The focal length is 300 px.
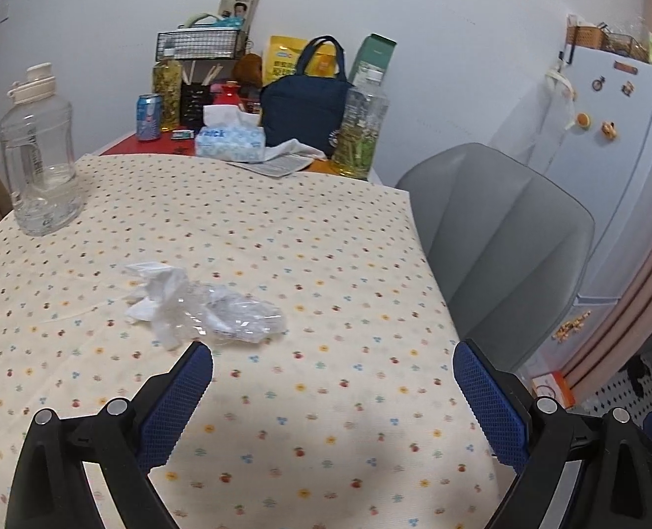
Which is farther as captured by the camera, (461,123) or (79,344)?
(461,123)

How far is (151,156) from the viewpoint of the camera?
1.666 feet

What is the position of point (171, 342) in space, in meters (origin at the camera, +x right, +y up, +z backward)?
(-0.126, -0.064, -0.221)

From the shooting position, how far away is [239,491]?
0.154 meters

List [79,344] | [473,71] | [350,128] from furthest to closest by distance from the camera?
[473,71]
[350,128]
[79,344]

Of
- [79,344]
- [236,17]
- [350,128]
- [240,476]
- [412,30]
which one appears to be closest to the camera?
[240,476]

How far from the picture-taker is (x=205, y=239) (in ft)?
1.155

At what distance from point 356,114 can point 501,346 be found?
0.540 metres

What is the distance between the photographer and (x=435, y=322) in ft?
1.072

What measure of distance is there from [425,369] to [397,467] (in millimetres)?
106

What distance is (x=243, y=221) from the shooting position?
40.8cm

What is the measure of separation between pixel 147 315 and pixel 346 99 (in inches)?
21.55

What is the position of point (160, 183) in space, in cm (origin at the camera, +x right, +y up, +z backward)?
(-28.3, 13.8, -45.3)

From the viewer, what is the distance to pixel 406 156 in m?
1.048

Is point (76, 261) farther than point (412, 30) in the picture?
No

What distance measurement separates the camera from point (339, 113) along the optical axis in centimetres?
61.9

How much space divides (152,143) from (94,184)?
247mm

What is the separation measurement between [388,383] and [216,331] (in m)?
0.152

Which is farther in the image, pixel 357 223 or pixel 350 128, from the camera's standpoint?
pixel 350 128

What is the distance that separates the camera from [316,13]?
71.9cm

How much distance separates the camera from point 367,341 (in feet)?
0.941

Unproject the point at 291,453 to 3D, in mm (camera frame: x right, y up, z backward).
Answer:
(-25, -135, -186)

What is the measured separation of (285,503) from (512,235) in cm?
61.7
